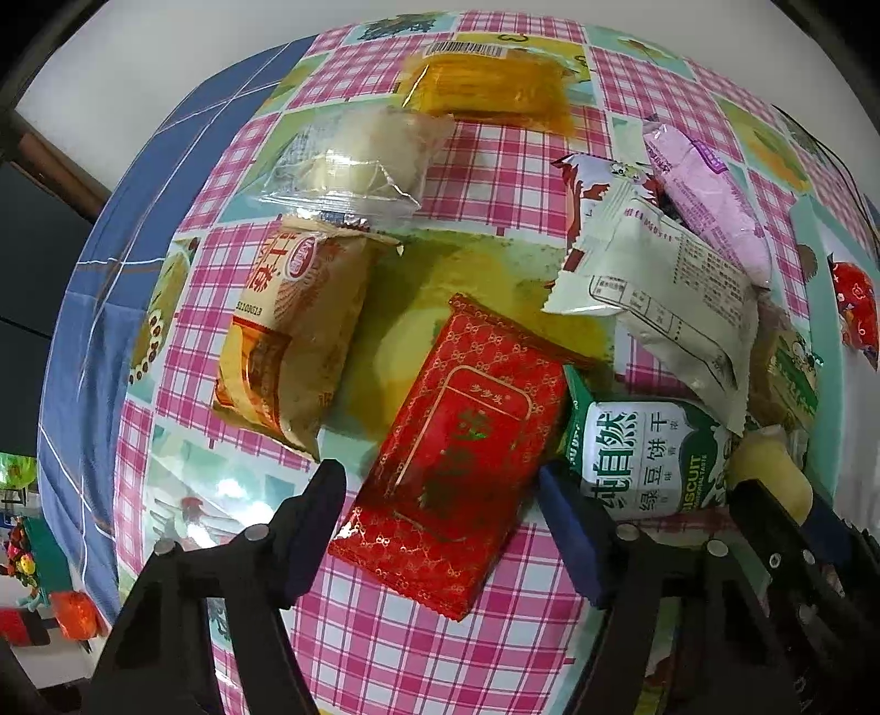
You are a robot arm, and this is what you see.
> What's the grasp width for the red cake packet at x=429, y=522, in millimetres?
53
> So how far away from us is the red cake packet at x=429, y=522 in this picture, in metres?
0.110
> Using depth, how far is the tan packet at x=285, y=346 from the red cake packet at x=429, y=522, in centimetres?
8.0
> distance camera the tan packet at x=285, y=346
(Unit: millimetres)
110
